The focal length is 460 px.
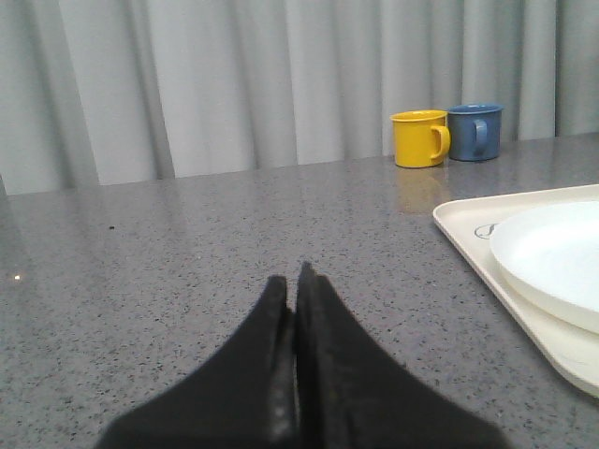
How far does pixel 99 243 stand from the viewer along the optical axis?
486 millimetres

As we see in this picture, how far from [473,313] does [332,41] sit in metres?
0.491

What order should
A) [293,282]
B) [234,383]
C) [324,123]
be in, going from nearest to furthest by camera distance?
[234,383] < [293,282] < [324,123]

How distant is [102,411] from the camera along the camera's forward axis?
243 millimetres

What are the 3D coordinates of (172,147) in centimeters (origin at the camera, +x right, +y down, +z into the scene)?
(-19.6, -8.7, 70.7)

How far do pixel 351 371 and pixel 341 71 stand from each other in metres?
0.660

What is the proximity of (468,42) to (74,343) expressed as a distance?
2.060 ft

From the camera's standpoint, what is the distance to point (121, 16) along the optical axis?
65.3 cm

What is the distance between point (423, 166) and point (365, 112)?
0.460 ft

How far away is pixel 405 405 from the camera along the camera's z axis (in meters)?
0.060

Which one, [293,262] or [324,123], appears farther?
[324,123]

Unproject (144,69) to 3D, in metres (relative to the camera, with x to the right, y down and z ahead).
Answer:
(-0.231, -0.199, 0.686)

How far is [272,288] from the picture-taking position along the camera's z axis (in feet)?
0.343

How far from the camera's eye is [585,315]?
247 mm

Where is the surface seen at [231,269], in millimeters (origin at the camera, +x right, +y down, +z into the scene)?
(-58, 56, 386)

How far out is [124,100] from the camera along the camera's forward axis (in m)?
0.684

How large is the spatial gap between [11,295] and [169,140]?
1.181 feet

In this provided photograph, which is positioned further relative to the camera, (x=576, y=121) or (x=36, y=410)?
(x=576, y=121)

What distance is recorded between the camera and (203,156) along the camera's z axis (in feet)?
2.340

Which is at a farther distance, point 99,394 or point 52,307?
point 52,307

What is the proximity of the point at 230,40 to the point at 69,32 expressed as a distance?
223mm

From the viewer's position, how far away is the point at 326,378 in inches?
2.72

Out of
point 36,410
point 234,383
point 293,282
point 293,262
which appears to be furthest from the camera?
point 293,262
